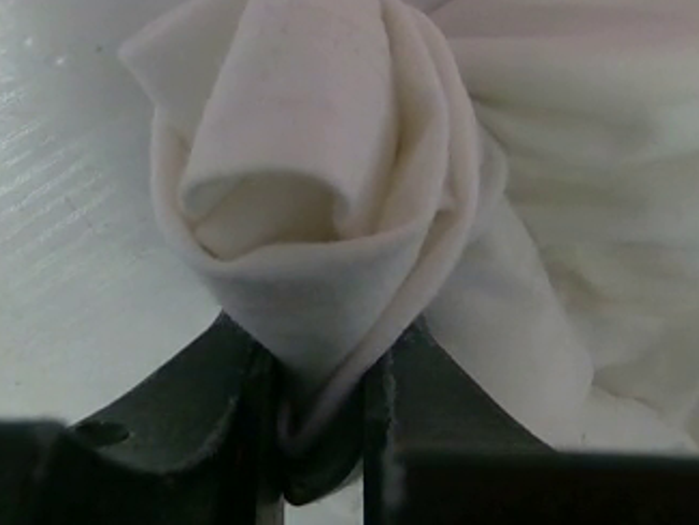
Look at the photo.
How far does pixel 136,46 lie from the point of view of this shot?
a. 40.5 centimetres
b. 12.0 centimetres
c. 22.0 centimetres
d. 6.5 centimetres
b. 12.0 centimetres
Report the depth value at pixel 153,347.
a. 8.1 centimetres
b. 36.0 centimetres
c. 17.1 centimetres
c. 17.1 centimetres
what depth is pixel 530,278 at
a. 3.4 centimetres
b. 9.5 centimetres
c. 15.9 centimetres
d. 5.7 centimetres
c. 15.9 centimetres
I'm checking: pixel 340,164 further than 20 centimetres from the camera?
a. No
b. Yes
a. No
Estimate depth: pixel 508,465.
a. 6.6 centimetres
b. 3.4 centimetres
b. 3.4 centimetres
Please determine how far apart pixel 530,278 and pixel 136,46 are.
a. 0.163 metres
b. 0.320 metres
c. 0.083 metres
c. 0.083 metres
